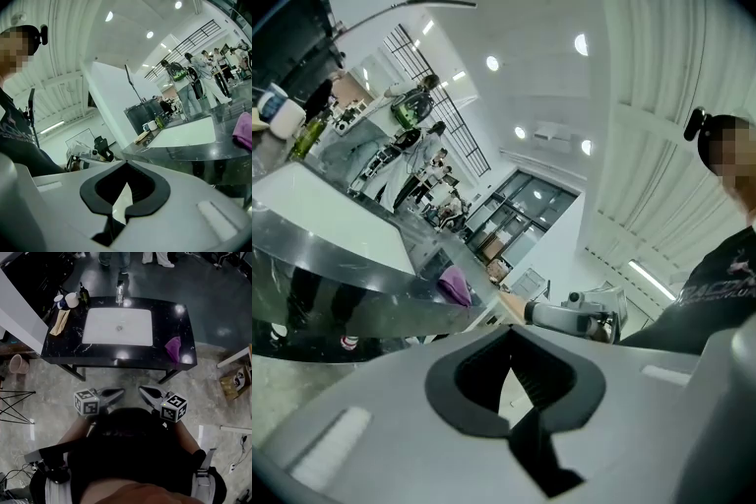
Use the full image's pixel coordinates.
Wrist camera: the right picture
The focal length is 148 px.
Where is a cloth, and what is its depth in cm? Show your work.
Location: (455, 287)
Endpoints: (443, 272), (471, 300)
Size in the image = √((471 − 443)² + (300 − 272)²) = 40 px
Real size ≈ 12.5 cm
Depth = focal length × real size / size in the image = 148 × 12.5 / 40 = 46.2 cm
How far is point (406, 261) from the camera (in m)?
0.370
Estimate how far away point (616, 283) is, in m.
3.611
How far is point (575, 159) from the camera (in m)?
4.378
